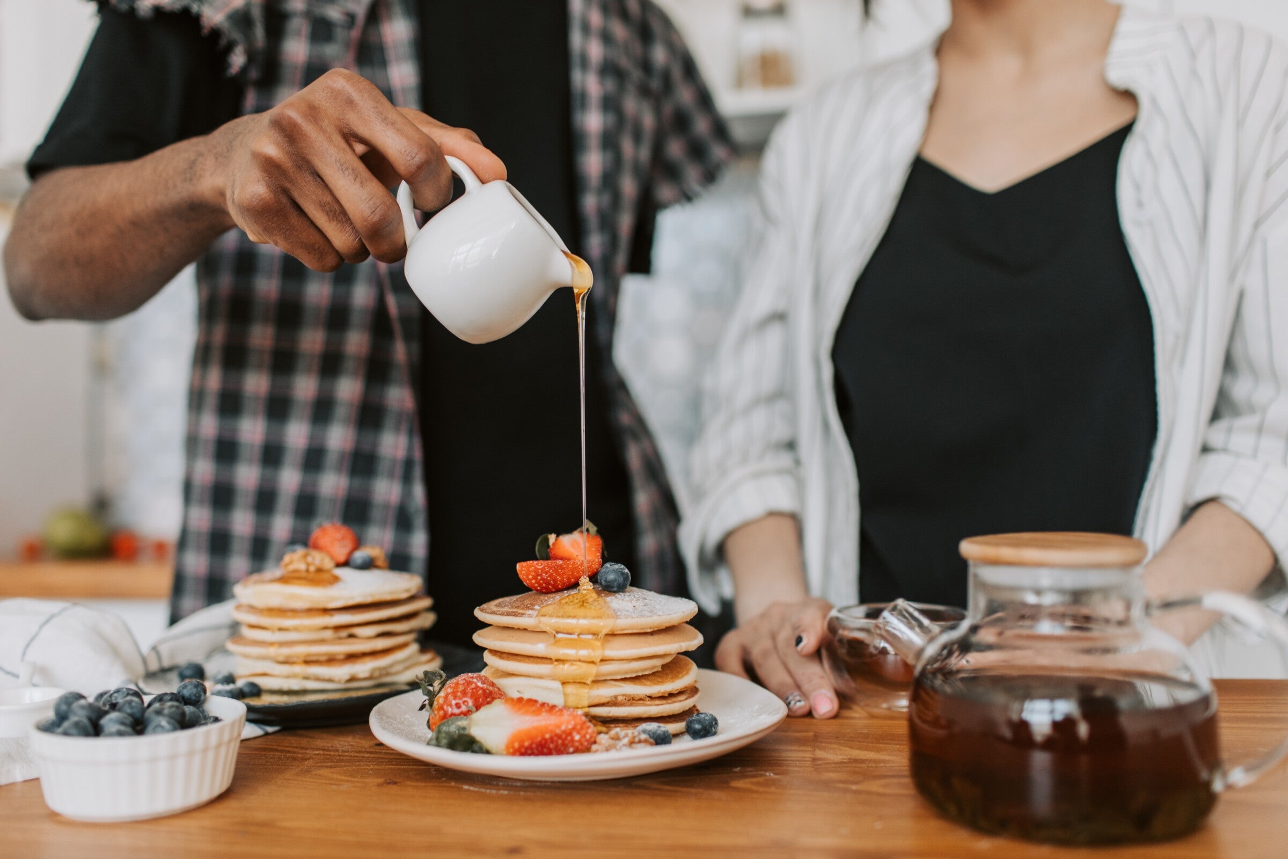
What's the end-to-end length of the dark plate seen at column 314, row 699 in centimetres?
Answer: 18.6
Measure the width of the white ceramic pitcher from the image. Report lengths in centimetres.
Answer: 7.5
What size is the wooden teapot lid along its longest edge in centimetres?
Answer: 7.9
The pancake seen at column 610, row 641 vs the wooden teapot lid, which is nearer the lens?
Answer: wooden teapot lid
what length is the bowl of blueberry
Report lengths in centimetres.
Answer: 9.2
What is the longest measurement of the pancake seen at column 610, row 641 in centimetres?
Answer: 11.8
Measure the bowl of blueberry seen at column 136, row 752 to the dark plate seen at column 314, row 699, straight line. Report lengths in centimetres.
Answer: 15.9
